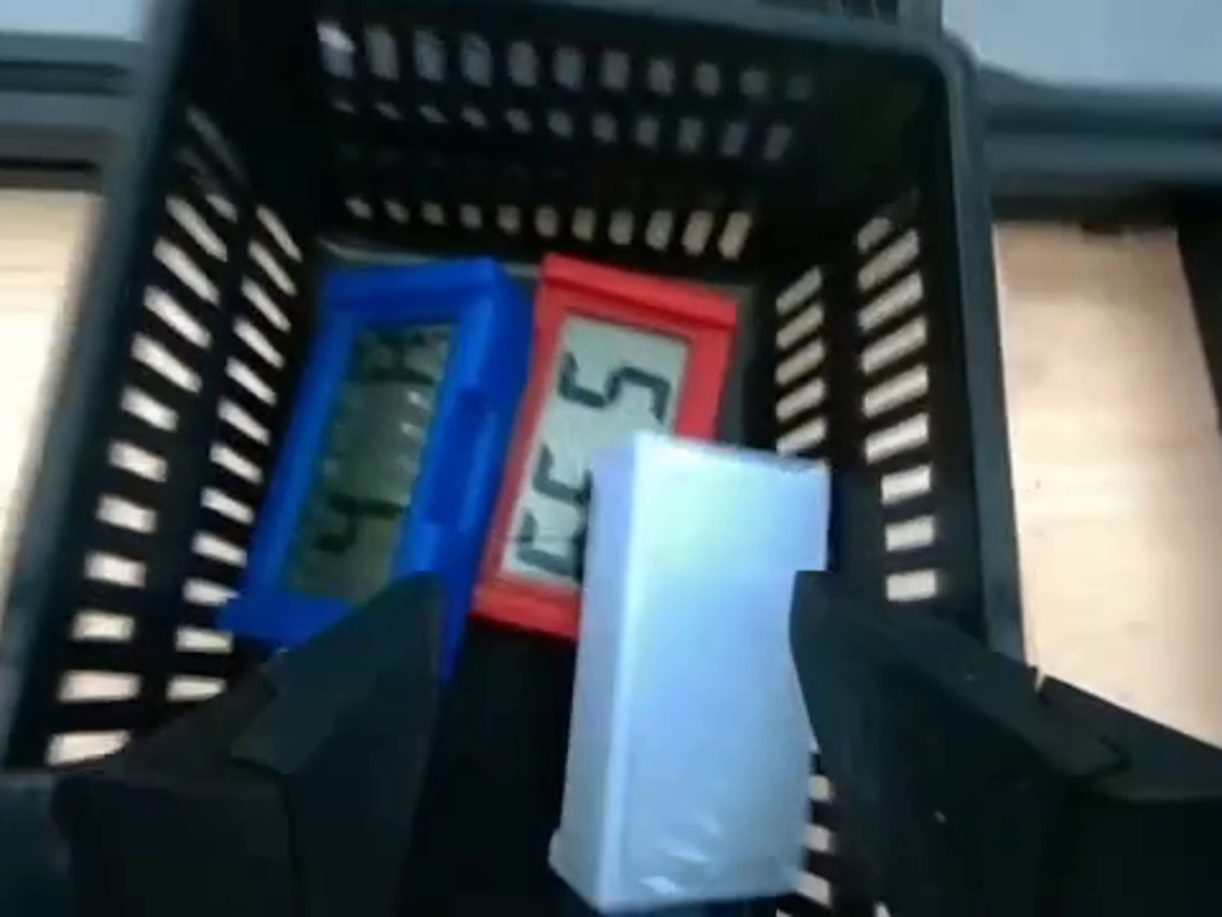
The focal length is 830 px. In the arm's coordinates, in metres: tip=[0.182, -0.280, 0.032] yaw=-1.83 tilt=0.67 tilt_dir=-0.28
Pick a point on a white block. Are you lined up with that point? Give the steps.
White block: pixel (686, 666)
Going straight down, the gripper lands at: (610, 607)
Gap right in the picture ≈ 0.010 m
Gap up in the picture ≈ -0.008 m
Picture right, in the arm's axes = (cos(yaw), sin(yaw)) = (cos(-1.83), sin(-1.83)) = (-0.256, -0.967)
Picture up, in the arm's axes = (-sin(yaw), cos(yaw)) = (0.967, -0.256)
Move = gap right × picture right + gap up × picture up = 0.010 × (-0.256, -0.967) + (-0.008) × (0.967, -0.256) = (-0.010, -0.008) m
Target = tip + move = (0.182, -0.280) + (-0.010, -0.008) = (0.172, -0.288) m
Length of the move = √((-0.010)² + (-0.008)²) = 0.013 m
Lined up (within 0.02 m)? 0.013 < 0.02, so yes
